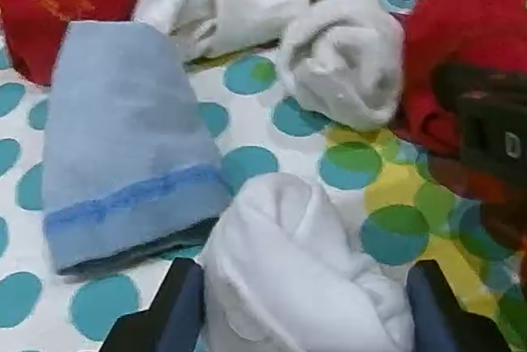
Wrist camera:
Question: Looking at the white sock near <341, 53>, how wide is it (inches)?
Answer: 2.0in

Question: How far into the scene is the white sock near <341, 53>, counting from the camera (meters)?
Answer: 0.179m

